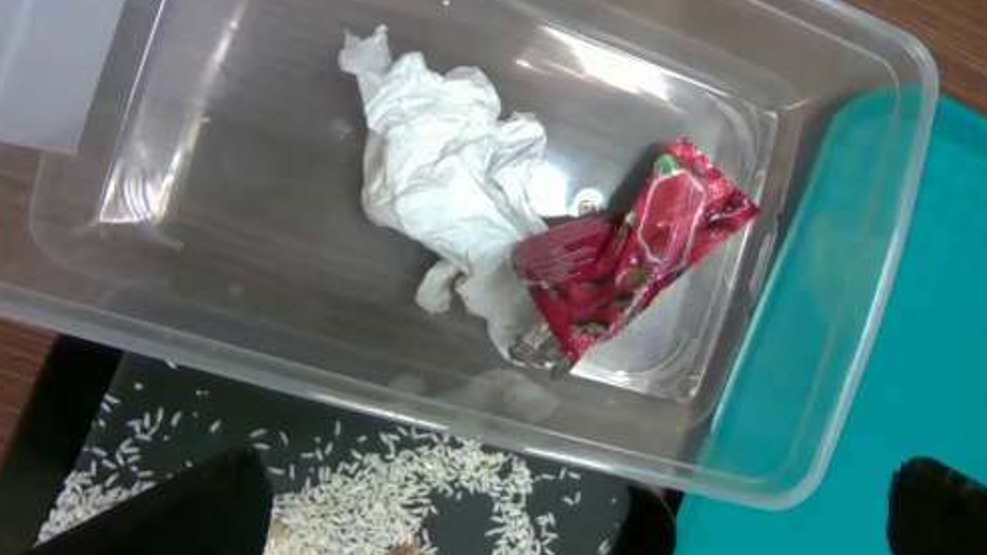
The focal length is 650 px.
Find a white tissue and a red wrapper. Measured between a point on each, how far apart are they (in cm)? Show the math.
White tissue: at (449, 159), depth ~ 26.1 cm
Red wrapper: at (601, 263), depth ~ 28.8 cm
Offset in the image plane ~ 7.5 cm
Depth offset = 28.8 - 26.1 = 2.7 cm
Straight-line distance = sqrt(offset in the image plane**2 + depth offset**2) = sqrt(7.5**2 + 2.7**2) = 8.0 cm
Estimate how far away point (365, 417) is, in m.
0.305
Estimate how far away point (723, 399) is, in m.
0.338
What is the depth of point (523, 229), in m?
0.277
